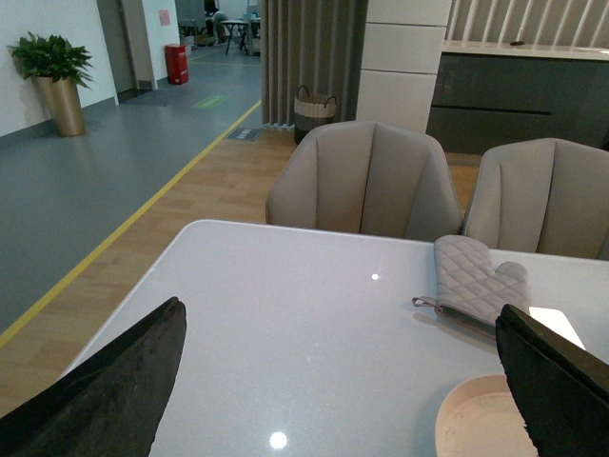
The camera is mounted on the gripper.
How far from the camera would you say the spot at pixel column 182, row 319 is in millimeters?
That's 99mm.
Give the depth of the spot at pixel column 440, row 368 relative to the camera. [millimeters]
Roughly 518mm.
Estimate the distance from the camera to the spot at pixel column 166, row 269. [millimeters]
That's 705mm.
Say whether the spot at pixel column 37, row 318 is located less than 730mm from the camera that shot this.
no
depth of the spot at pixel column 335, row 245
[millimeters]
Maybe 813mm.
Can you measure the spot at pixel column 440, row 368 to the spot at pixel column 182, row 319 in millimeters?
Straight line: 501mm.
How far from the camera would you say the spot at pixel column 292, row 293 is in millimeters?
Depth: 656mm.
